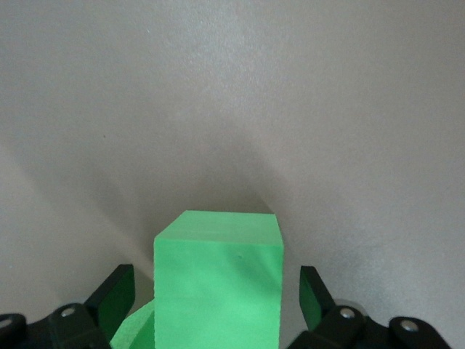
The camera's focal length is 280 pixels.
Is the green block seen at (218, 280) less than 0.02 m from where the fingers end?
No
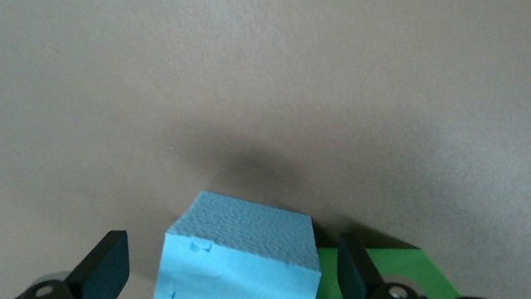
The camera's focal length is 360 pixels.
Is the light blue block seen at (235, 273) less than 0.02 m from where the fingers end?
No
